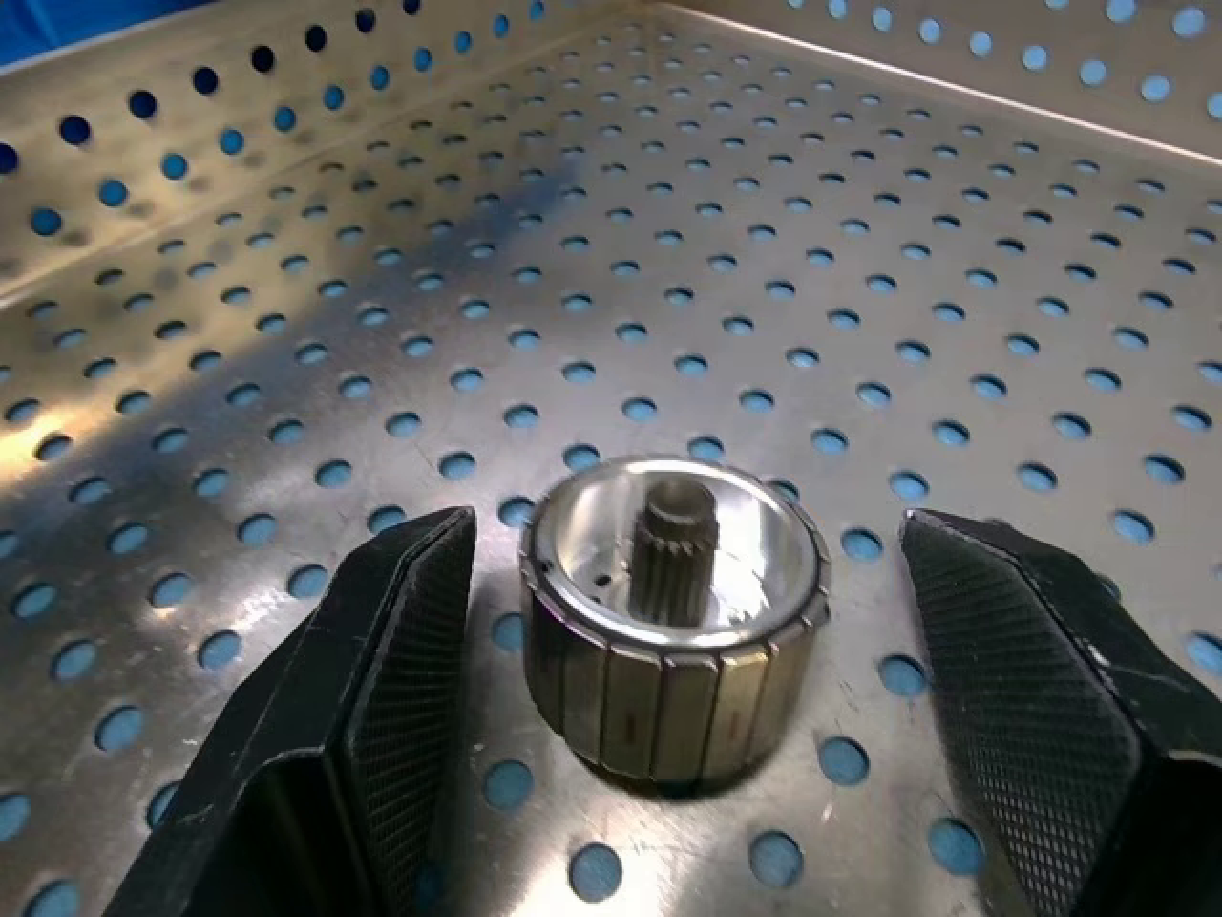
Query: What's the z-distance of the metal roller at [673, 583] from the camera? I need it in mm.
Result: Along the camera's viewing axis, the metal roller at [673, 583] is 83 mm out.
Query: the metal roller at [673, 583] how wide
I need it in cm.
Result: The span of the metal roller at [673, 583] from edge to edge is 3.2 cm.
